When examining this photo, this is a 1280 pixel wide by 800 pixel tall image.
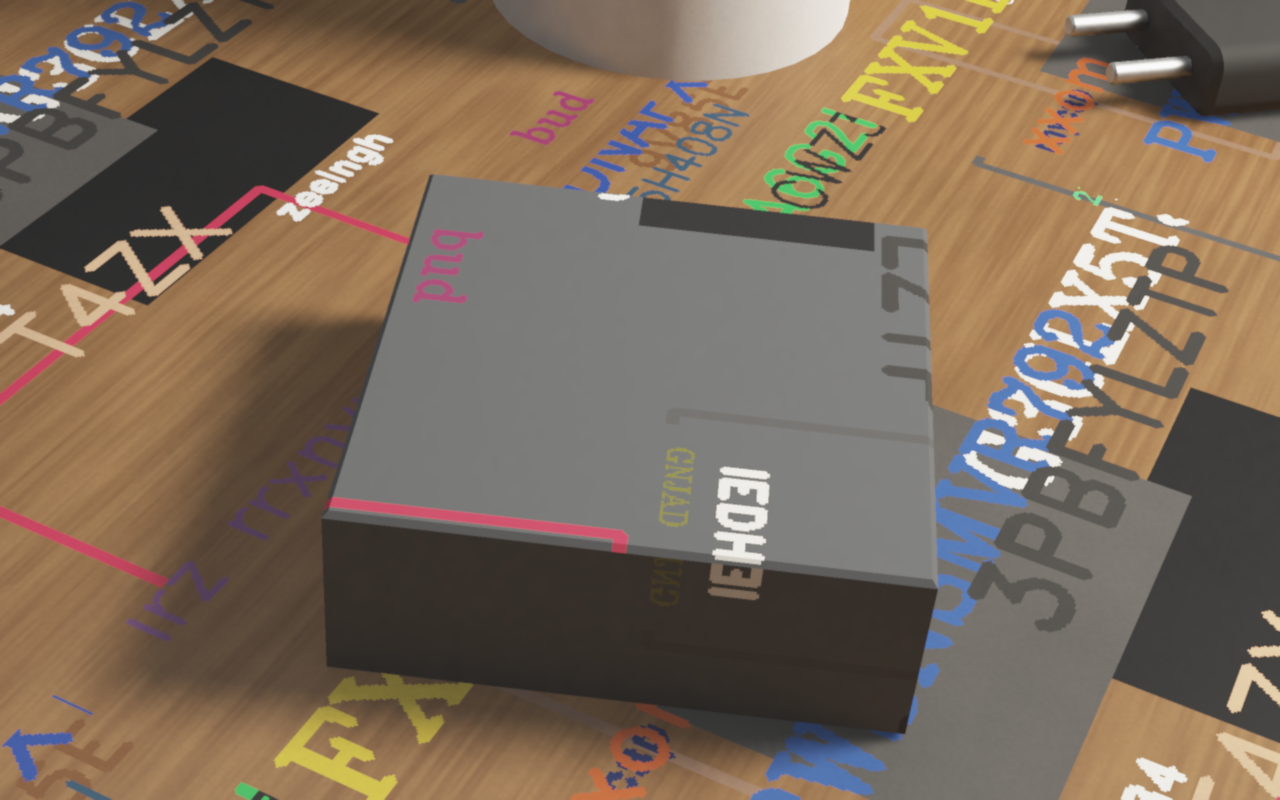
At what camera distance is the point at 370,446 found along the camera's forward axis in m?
0.269

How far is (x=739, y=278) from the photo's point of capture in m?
0.304

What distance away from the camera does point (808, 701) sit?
27.2cm

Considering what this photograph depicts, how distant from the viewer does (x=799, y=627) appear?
10.38 inches

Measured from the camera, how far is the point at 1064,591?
29.9 cm

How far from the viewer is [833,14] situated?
0.416 meters

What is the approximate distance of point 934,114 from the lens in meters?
0.401

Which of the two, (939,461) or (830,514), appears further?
(939,461)

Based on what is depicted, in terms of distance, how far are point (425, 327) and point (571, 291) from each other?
0.023 m

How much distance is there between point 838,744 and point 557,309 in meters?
0.074

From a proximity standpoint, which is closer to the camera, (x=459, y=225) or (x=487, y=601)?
(x=487, y=601)

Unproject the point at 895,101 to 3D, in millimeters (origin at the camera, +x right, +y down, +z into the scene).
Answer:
(50, -59, 404)

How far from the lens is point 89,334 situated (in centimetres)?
32.9

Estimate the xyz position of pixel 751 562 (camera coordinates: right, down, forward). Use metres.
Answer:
(0.014, 0.020, 0.258)

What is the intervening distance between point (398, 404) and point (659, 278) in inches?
1.89

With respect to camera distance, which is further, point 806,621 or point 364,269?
point 364,269

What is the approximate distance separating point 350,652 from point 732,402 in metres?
0.062
